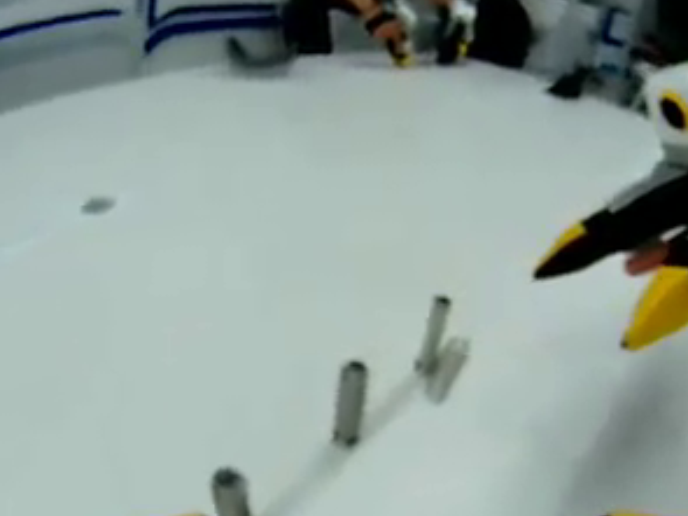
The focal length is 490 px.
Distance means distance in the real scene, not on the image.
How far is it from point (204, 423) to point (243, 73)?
39.14 inches

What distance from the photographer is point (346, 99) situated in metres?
0.95

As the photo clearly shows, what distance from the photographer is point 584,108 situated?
4.192 ft

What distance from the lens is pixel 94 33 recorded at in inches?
35.89

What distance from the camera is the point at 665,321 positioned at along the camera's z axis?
0.626ft

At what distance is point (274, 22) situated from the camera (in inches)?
99.24

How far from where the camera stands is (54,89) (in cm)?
89.4

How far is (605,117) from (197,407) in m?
1.34

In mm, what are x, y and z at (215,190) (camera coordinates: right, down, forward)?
(-144, -76, 540)

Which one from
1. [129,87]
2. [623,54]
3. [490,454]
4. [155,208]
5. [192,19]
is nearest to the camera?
[490,454]

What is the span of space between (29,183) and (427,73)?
1.09 m

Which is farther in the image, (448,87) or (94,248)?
(448,87)

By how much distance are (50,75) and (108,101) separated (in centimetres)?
19.4

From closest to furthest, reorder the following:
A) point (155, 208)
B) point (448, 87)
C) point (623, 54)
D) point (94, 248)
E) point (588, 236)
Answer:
point (588, 236)
point (94, 248)
point (155, 208)
point (448, 87)
point (623, 54)

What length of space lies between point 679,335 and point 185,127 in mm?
708

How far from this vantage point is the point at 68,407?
268mm

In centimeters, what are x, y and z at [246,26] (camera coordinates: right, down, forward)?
(-54.3, -122.7, 240.7)

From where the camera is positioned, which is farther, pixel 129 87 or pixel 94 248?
pixel 129 87

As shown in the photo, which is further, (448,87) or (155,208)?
(448,87)

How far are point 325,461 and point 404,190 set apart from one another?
386 mm

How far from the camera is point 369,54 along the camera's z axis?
1504 mm

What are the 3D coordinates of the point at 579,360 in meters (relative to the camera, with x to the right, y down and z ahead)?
(0.182, 0.079, 0.347)

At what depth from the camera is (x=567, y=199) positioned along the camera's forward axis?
24.73 inches
